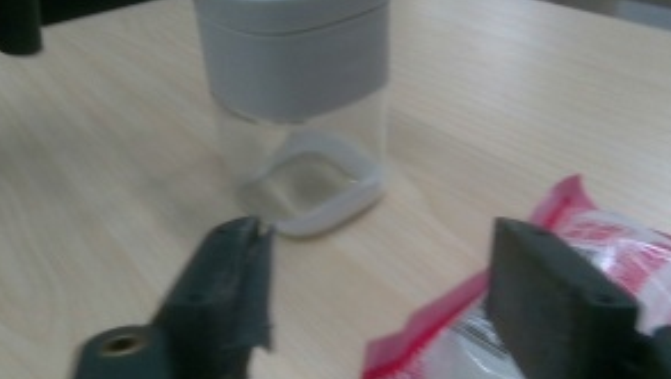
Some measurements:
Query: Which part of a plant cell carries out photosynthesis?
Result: The chloroplast
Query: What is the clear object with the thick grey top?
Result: A lidded jar or container
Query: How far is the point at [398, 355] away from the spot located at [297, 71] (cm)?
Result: 11.1
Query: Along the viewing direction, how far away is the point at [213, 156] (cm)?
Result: 30.8
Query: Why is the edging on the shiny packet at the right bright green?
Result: The edging on that packet is actually pinkish-red, not green.
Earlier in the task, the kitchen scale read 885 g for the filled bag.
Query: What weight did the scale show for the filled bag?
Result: The scale showed 885 g for the filled bag.
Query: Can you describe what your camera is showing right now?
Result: I see a light wood-grain surface with a clear container that has a grey lid, and a shiny packet with pinkish-red edges at the lower right. Two dark gripper fingers reach in from the bottom, and the picture is somewhat blurry.
